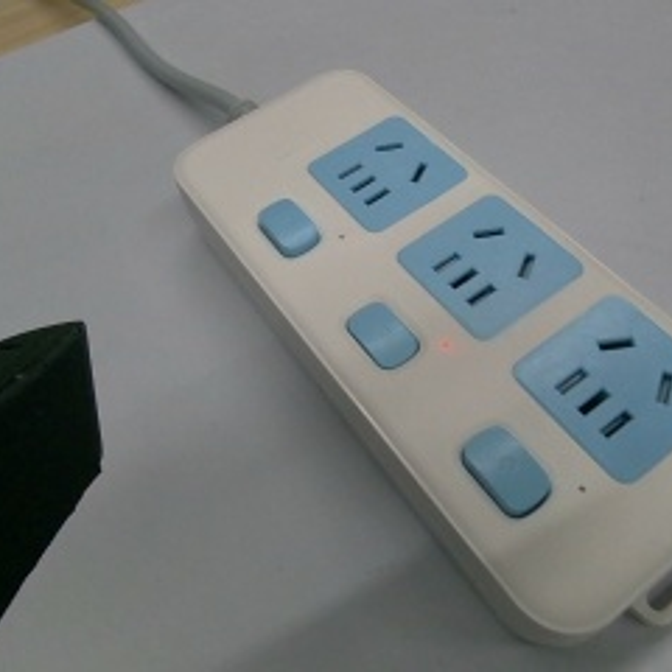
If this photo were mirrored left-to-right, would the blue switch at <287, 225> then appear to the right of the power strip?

Yes.

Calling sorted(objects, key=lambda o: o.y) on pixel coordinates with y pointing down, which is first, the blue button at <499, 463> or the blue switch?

The blue switch.

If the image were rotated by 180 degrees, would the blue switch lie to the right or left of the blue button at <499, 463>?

Right.

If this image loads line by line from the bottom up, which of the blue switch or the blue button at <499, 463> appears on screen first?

The blue button.

